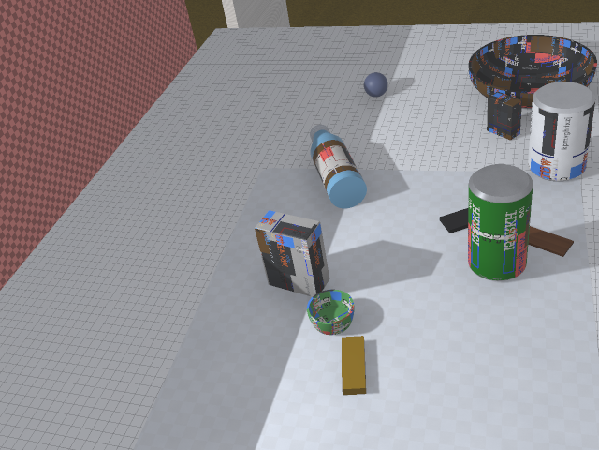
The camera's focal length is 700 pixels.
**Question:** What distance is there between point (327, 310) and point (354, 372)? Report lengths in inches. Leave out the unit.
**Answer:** 4

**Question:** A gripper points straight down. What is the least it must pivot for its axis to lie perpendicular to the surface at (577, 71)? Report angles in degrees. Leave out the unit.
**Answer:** 41

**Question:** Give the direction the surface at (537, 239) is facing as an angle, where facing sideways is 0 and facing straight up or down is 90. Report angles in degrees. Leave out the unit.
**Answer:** 89

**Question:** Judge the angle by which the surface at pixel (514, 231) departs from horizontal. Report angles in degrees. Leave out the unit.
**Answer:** 90

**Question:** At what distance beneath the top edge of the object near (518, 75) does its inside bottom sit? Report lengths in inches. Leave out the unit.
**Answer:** 2

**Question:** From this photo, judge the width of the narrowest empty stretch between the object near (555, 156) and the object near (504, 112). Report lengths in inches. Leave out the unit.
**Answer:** 2

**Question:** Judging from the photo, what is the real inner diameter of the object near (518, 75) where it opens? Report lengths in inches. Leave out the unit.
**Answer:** 7

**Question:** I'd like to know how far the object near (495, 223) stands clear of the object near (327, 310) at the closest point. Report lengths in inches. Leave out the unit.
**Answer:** 6

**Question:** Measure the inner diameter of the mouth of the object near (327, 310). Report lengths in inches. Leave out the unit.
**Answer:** 2

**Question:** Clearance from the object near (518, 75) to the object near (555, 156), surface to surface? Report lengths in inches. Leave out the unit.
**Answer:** 3

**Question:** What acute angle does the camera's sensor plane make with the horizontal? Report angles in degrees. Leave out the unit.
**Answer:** 51

